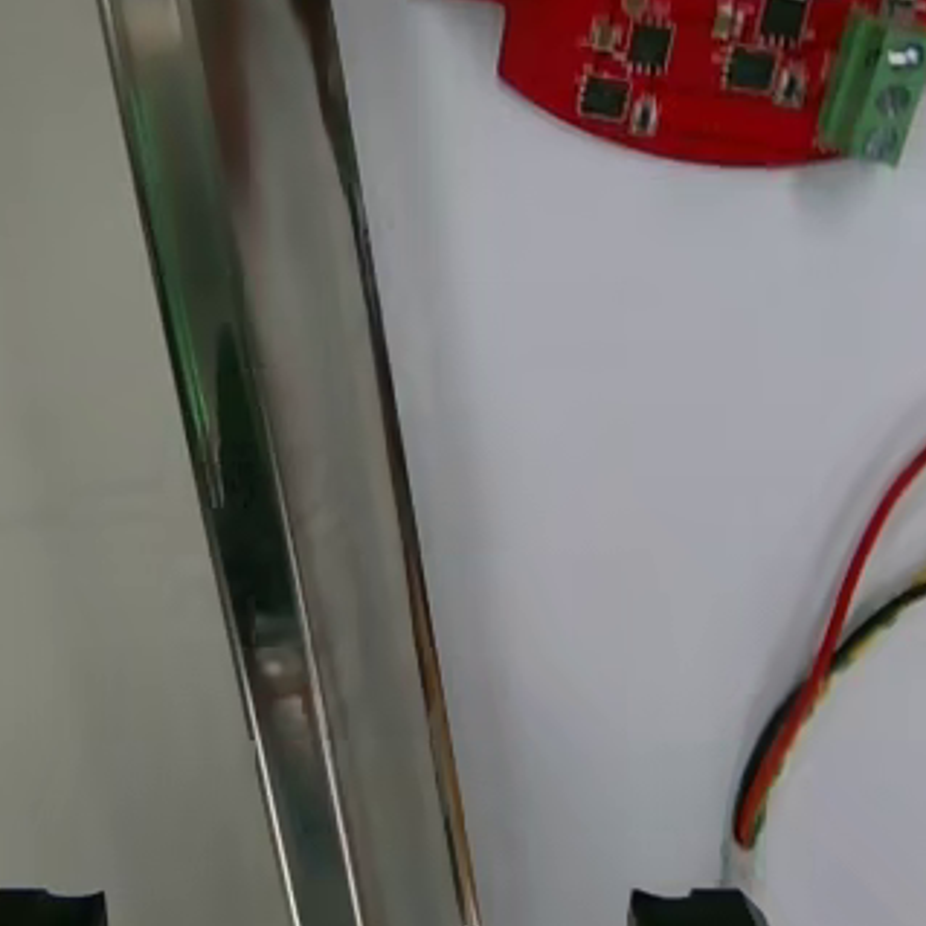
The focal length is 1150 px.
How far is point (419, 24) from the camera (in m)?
0.159
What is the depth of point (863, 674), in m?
0.174
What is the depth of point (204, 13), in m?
0.138
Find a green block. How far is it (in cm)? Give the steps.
Position in the image: (875, 88)
Endpoints: (857, 159), (897, 22)
Size in pixels = √((897 − 857)² + (159 − 22)²) = 143 px
True size ≈ 1.7 cm
Depth = focal length × true size / size in pixels = 1150 × 1.7 / 143 = 13.7 cm
